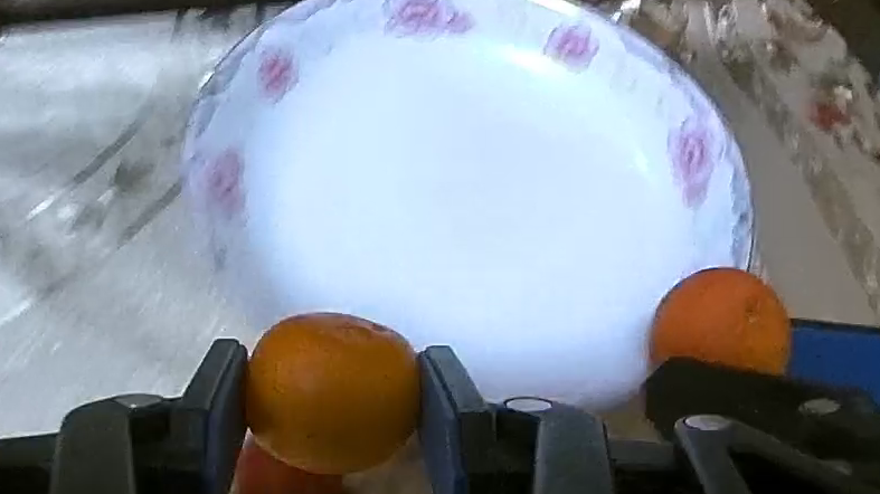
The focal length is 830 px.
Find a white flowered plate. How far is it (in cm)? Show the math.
Position in the image: (464, 162)
Edge pixels: (200, 94), (741, 265)
Span in pixels = sqrt((741 - 200)^2 + (265 - 94)^2) = 567 px
True span ≈ 17.8 cm
Depth = focal length * true span / span in pixels = 830 * 17.8 / 567 = 26.1 cm
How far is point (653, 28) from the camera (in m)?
0.341
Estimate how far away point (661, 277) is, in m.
0.248
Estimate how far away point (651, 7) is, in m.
0.346
